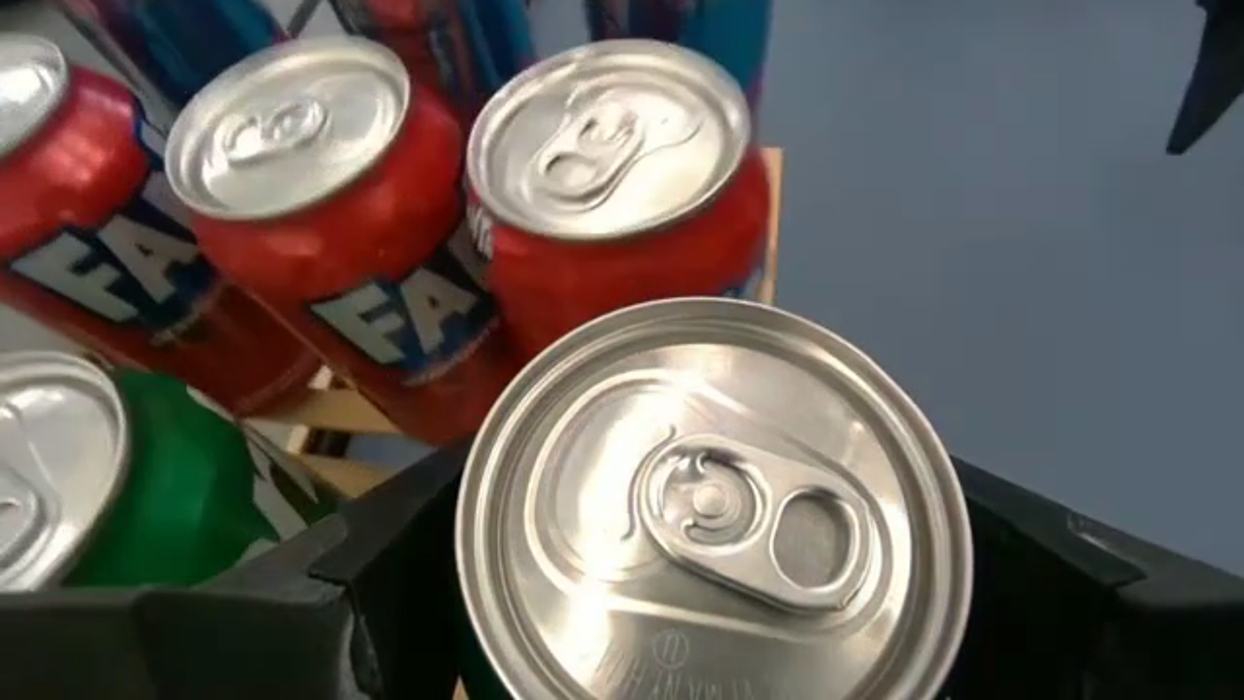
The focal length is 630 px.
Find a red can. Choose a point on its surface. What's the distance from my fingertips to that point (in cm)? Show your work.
Where the fingertips would meet: at (686, 465), depth ≈ 11.0 cm
Red can: at (313, 146), depth ≈ 12.4 cm
Forward = object depth − fingertip depth = 12.4 − 11.0 = 1.4 cm
Right of the fingertips ≈ -7.2 cm
Down from the fingertips ≈ -6.0 cm
Distance = √(forward² + right² + down²) = √(1.4² + (-7.2)² + (-6.0)²) = 9.5 cm
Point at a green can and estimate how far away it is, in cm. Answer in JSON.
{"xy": [148, 496], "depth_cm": 9.6}
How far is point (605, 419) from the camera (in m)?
0.082
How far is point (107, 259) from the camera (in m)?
0.151
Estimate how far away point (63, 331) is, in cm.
16.5
